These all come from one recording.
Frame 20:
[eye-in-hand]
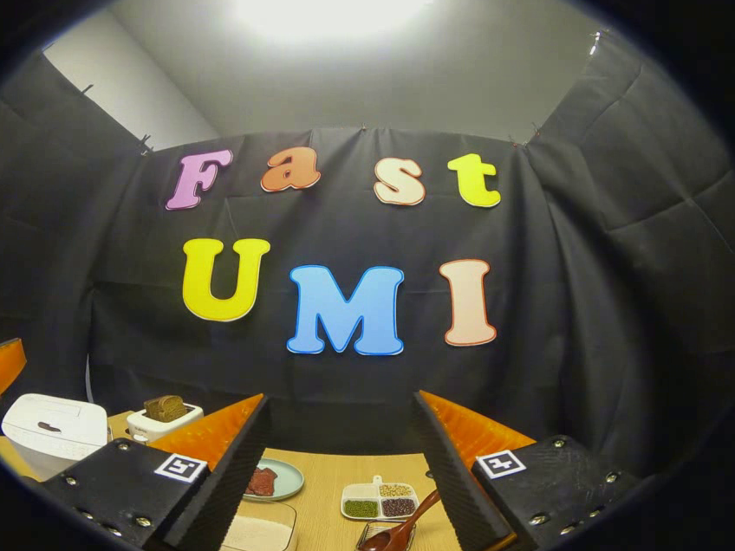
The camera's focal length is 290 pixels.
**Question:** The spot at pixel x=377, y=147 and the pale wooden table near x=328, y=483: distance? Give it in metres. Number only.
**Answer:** 1.27

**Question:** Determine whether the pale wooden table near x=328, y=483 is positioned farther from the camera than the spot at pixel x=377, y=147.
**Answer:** No

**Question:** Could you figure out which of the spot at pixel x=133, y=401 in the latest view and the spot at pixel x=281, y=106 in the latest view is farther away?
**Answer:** spot at pixel x=281, y=106 in the latest view

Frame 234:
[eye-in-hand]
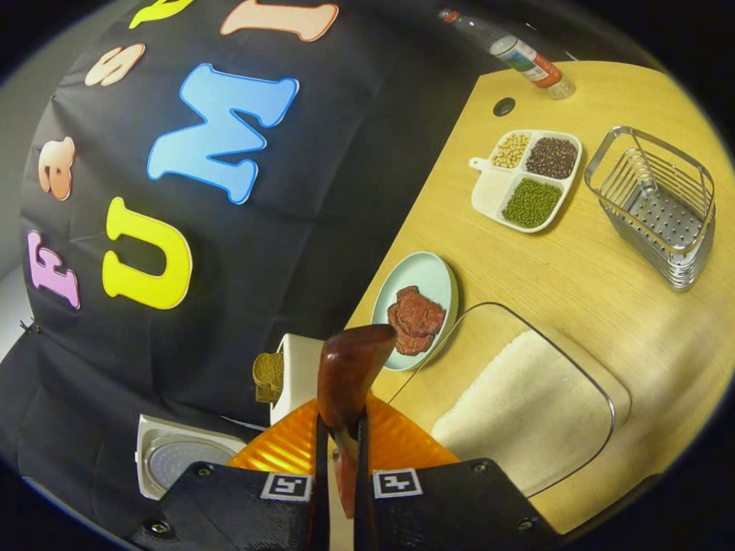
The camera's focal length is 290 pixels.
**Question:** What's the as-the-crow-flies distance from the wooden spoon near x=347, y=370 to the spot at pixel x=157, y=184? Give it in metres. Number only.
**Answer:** 0.68

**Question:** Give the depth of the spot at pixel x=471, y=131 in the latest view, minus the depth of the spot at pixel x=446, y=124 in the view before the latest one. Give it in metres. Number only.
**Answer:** -1.58

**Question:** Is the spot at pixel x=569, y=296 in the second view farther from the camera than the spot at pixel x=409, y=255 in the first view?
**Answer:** No

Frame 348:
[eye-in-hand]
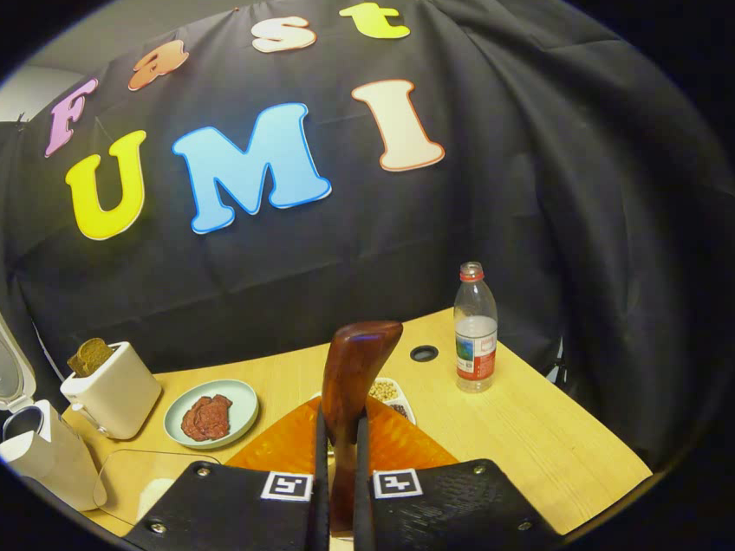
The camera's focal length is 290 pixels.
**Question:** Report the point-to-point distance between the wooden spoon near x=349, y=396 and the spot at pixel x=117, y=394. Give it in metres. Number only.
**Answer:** 0.54

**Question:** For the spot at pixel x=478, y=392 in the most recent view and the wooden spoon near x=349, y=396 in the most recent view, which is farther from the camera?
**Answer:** spot at pixel x=478, y=392 in the most recent view

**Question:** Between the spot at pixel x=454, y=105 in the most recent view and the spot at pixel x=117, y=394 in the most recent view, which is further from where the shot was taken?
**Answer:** spot at pixel x=454, y=105 in the most recent view

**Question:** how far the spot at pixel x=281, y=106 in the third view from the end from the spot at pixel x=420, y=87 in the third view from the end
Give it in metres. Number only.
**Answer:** 1.24

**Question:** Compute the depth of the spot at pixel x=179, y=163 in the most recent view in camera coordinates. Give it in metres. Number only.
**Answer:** 0.51

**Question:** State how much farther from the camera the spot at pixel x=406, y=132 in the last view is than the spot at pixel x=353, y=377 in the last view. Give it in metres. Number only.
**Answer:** 0.48

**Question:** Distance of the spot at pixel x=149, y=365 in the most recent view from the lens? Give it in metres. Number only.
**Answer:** 0.59

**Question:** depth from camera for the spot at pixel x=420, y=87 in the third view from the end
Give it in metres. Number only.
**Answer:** 1.71

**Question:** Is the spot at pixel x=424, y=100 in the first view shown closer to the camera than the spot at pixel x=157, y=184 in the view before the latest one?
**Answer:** No

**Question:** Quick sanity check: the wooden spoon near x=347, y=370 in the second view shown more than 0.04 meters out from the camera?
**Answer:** Yes

